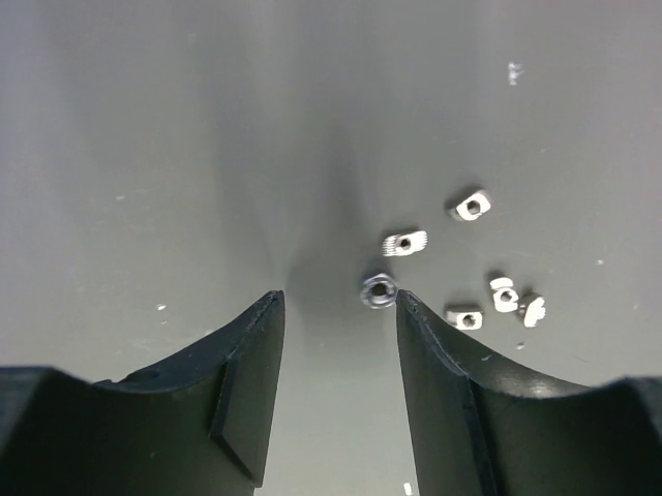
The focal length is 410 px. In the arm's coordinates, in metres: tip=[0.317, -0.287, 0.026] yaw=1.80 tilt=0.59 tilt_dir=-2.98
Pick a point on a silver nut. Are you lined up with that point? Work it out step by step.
Silver nut: at (378, 288)
Where the gripper would land: (338, 290)
Error right in the picture ≈ 0.016 m
Error up in the picture ≈ 0.000 m
Picture right, in the arm's axes = (cos(yaw), sin(yaw)) = (cos(1.80), sin(1.80)) = (-0.227, 0.974)
Picture up, in the arm's axes = (-sin(yaw), cos(yaw)) = (-0.974, -0.227)
Move = error right × picture right + error up × picture up = 0.016 × (-0.227, 0.974) + 0.000 × (-0.974, -0.227) = (-0.004, 0.016) m
New position = tip + move = (0.317, -0.287) + (-0.004, 0.016) = (0.313, -0.271) m
Distance to move = √((-0.004)² + 0.016²) = 0.016 m
Lined up (within 0.02 m)? 0.016 < 0.02, so yes
